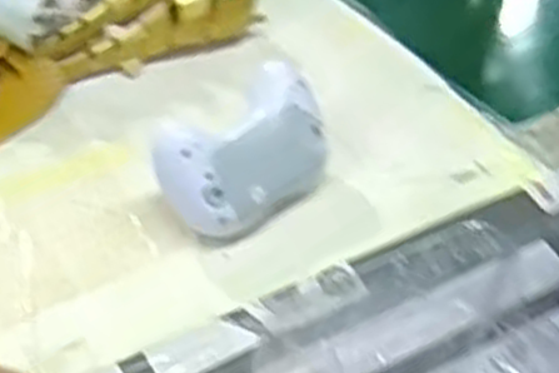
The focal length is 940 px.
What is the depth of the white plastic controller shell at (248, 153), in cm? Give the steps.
Edges: (165, 199), (318, 103)
Real size ≈ 10.3 cm
Size in pixels = √((318 - 165)² + (199 - 103)²) = 181 px
Depth = focal length × real size / size in pixels = 940 × 10.3 / 181 = 53.5 cm
